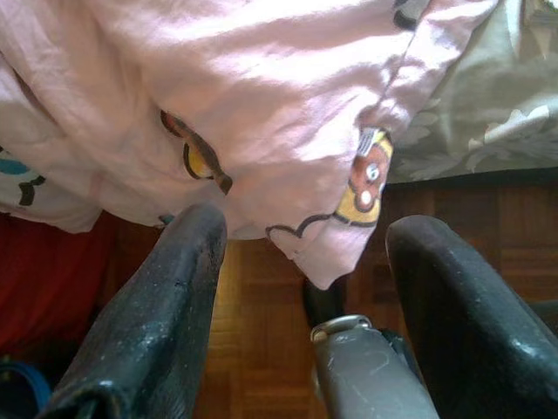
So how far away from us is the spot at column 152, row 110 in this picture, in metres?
0.253 m

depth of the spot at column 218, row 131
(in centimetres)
22.4 cm

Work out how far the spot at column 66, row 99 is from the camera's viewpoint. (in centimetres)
23.5 cm

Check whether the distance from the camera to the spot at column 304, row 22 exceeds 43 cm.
no

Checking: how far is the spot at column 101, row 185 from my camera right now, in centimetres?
33.3 cm

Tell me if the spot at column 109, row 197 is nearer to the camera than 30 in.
yes

